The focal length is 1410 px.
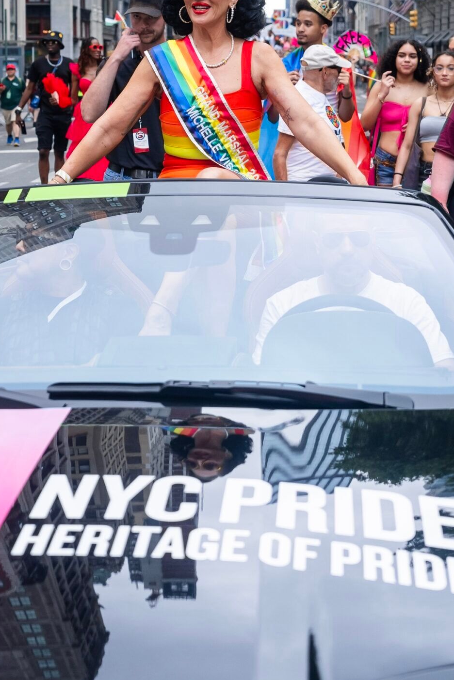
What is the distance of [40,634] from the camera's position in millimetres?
1912

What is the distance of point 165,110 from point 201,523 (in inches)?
119

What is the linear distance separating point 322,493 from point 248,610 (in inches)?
17.4

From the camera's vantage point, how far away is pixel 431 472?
97.0 inches

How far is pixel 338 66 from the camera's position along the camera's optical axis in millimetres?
8401

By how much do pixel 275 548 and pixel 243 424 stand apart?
20.9 inches

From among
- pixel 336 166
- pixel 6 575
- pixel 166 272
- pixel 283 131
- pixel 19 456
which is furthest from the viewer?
pixel 283 131

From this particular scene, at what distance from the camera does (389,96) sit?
9608 mm

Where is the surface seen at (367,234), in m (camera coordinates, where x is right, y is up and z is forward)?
(0.33, 0.25, 3.35)

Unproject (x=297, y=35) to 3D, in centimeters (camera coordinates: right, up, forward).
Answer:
(45, 193, 913)

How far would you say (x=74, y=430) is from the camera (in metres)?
2.60

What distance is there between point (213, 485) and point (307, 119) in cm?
254

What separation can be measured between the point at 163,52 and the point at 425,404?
2517mm

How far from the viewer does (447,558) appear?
7.05ft

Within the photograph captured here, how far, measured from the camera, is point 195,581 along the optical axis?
205 cm

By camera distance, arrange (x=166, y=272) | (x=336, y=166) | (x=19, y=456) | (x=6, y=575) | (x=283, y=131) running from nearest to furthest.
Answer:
(x=6, y=575) → (x=19, y=456) → (x=166, y=272) → (x=336, y=166) → (x=283, y=131)

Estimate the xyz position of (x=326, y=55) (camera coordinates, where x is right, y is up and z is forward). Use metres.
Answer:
(0.57, 1.63, 8.30)

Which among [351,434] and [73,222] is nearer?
[351,434]

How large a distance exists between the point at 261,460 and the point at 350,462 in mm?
157

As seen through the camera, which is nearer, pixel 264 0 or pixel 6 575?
pixel 6 575

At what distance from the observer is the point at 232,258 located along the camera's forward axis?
10.6 feet

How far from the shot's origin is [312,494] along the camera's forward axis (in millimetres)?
2366

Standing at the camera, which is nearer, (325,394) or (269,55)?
(325,394)
